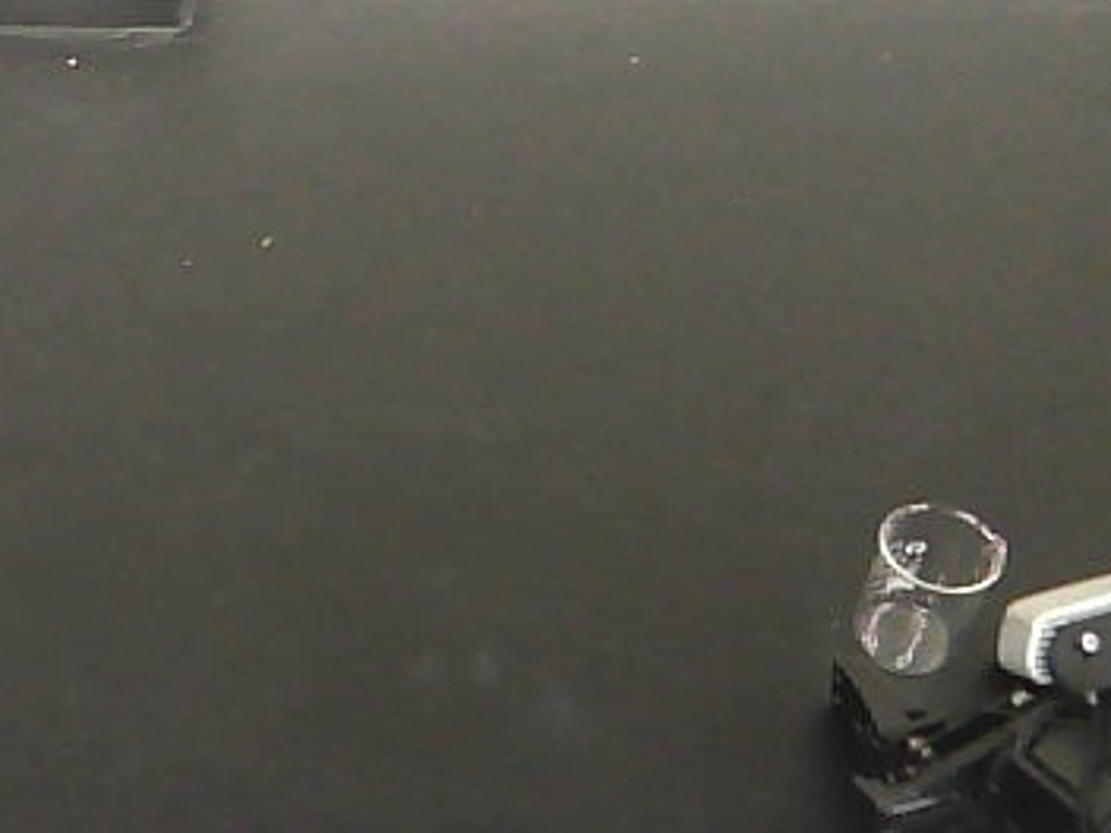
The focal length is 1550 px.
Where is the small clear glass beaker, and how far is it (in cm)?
(929, 556), 65.2 cm
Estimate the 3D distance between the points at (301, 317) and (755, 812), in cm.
35.6
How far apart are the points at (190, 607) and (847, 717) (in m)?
0.279
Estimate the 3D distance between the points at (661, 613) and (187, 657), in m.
0.202
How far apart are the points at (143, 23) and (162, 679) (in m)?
0.520
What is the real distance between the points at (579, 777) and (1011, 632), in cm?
17.9
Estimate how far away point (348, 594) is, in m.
0.686
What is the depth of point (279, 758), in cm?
62.8
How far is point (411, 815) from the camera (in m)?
0.610
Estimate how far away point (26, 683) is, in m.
0.644
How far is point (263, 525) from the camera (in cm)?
71.1
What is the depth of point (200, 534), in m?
0.702
